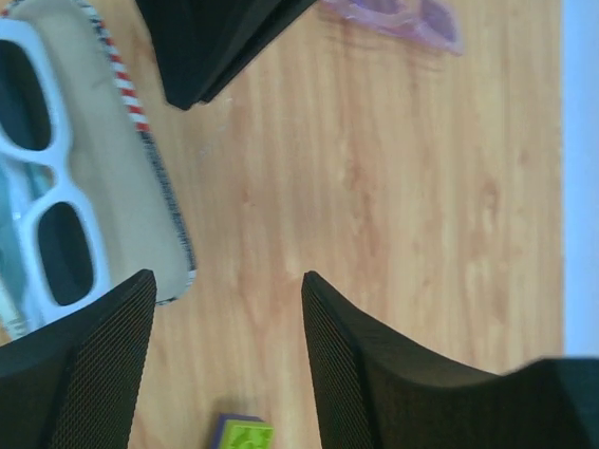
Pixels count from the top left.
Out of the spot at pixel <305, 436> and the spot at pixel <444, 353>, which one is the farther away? spot at pixel <444, 353>
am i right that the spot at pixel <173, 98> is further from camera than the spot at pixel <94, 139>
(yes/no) No.
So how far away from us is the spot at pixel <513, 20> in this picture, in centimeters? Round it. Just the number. 49
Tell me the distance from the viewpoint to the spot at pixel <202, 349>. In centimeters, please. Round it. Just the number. 29
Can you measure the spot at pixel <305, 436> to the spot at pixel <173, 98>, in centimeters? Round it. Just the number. 29
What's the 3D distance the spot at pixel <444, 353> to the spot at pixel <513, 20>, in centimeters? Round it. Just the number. 34
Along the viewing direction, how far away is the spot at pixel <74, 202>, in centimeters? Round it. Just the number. 21
